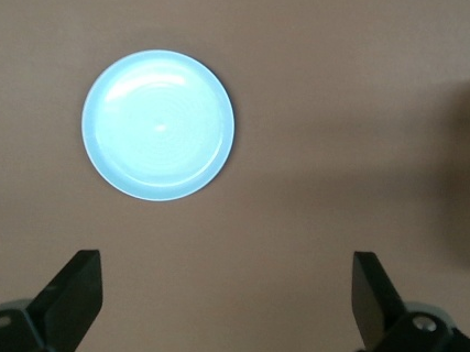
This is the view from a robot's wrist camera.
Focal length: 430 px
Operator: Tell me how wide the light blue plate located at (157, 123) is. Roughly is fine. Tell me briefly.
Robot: Close to 18 cm.
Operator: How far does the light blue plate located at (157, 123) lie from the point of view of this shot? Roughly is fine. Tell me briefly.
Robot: Roughly 53 cm.
